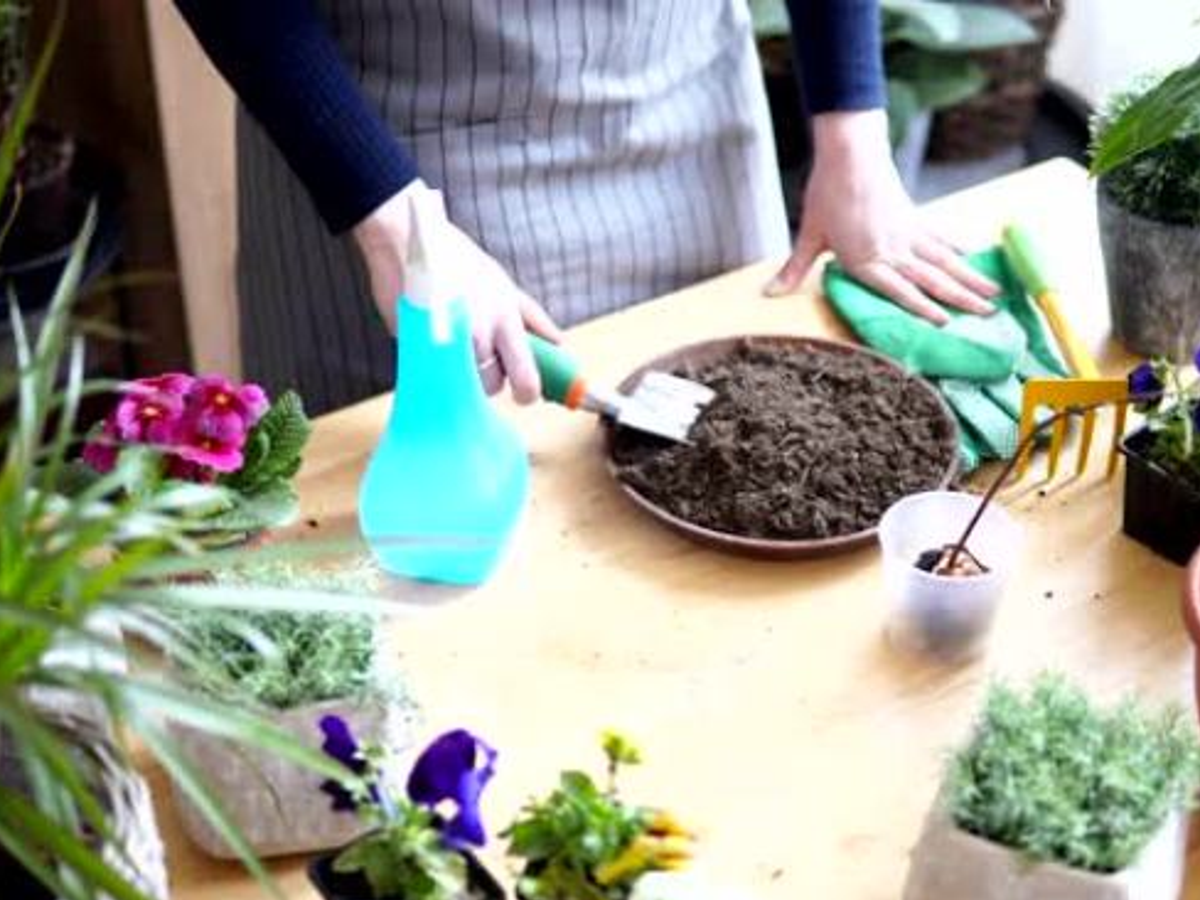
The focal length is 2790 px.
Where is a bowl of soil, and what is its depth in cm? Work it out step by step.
Position in the image: (788, 446)
Opposite edges: (611, 465), (957, 429)
Apparent size = √((957 − 611)² + (465 − 429)²) = 348 px
Physical size ≈ 22.3 cm
Distance = focal length × physical size / apparent size = 2790 × 22.3 / 348 = 178.8 cm
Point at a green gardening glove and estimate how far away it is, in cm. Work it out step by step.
Position in the image: (960, 352)
Opposite edges: (827, 271), (1021, 389)
Apparent size = √((1021 − 827)² + (389 − 271)²) = 227 px
Physical size ≈ 15.3 cm
Distance = focal length × physical size / apparent size = 2790 × 15.3 / 227 = 188.0 cm
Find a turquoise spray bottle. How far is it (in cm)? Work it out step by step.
Position in the image: (438, 446)
Opposite edges: (414, 205), (448, 584)
Apparent size = √((448 − 414)² + (584 − 205)²) = 381 px
Physical size ≈ 22.9 cm
Distance = focal length × physical size / apparent size = 2790 × 22.9 / 381 = 167.7 cm
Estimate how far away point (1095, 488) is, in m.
1.799
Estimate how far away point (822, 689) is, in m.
1.643
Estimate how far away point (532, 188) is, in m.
2.085
